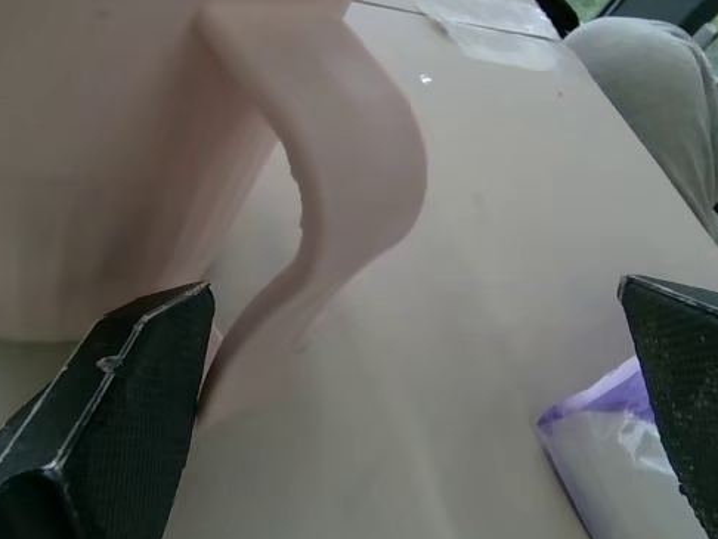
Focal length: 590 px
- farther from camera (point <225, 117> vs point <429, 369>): point <429, 369>
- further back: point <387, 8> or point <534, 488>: point <387, 8>
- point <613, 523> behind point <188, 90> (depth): 3.3 in
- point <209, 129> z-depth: 3.2 in
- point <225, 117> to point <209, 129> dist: 0.1 in
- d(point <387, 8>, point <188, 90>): 9.4 in
